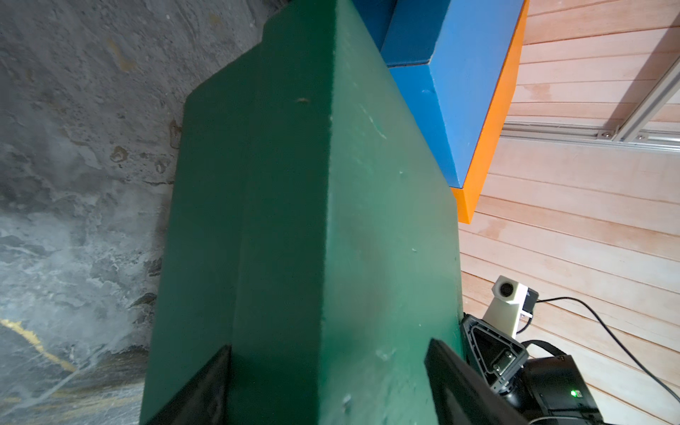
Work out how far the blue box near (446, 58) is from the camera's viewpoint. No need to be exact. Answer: 17 centimeters.
